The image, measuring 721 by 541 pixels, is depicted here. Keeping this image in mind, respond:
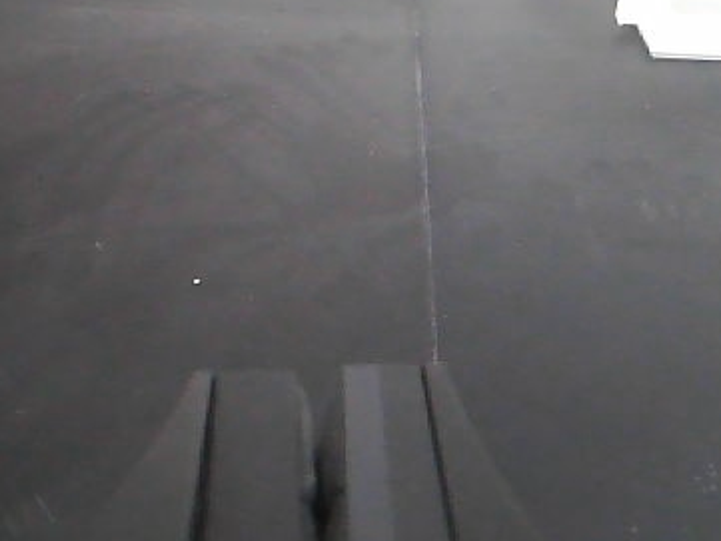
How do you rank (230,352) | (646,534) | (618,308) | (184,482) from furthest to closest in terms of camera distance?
(618,308) > (230,352) > (646,534) > (184,482)

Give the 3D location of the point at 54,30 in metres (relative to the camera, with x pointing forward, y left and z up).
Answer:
(0.577, 0.184, 0.144)

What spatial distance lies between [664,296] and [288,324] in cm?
15.0

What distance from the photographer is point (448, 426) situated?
101 mm

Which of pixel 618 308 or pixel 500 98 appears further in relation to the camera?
pixel 500 98

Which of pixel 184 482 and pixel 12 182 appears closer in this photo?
pixel 184 482

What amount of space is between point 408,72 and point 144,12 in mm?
177

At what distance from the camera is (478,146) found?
1.604 feet

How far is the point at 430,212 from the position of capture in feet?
1.443

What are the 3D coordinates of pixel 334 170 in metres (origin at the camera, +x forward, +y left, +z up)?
(0.464, 0.012, 0.047)

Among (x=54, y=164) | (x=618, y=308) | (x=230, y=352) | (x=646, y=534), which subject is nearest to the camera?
(x=646, y=534)

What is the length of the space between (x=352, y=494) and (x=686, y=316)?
12.78 inches

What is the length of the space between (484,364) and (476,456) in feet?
0.874

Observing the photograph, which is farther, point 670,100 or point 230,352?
point 670,100

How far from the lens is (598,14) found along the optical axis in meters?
0.634

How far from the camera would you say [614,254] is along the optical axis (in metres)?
0.421

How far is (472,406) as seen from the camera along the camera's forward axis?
1.129 feet

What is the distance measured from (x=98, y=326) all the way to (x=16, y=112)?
182 mm

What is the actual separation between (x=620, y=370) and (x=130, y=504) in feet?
0.976

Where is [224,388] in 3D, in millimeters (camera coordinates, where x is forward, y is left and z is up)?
(107, 15, -13)

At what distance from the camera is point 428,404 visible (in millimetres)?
104

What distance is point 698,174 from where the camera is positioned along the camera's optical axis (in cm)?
47.7

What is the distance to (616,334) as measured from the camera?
37.9cm
